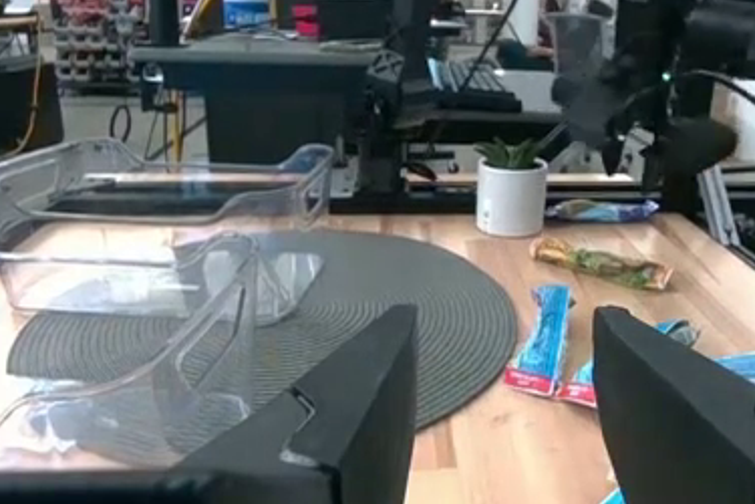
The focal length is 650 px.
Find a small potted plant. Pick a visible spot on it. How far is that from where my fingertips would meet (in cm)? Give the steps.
Where the fingertips would meet: at (507, 332), depth ≈ 11.0 cm
Small potted plant: at (510, 170), depth ≈ 56.4 cm
Ahead = object depth - fingertip depth = 56.4 - 11.0 = 45.4 cm
Right of the fingertips ≈ 4.5 cm
Down from the fingertips ≈ -6.1 cm
Total distance = √(ahead² + right² + down²) = √(45.4² + 4.5² + (-6.1)²) = 46.0 cm
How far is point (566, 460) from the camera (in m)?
0.306
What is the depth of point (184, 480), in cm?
3.5
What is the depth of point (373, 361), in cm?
8.2
